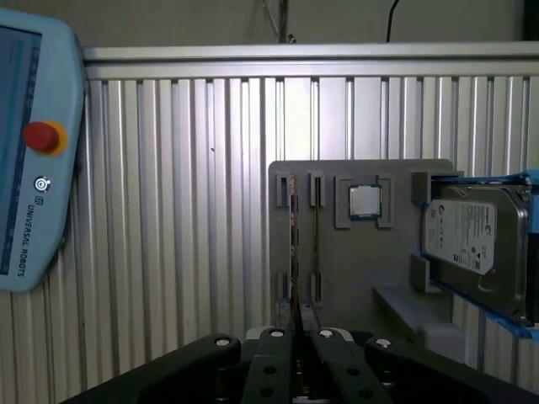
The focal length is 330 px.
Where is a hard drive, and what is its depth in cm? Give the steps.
Pixel: (480, 237)
Opposite edges: (480, 178), (480, 305)
Size in pixels = 305 − 178 = 127 px
True size ≈ 10.5 cm
Distance from the camera = focal length × true size ÷ size in pixels = 330 × 10.5 ÷ 127 = 27.3 cm
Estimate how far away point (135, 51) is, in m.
0.370
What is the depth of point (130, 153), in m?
0.378
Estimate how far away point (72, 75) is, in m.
0.343
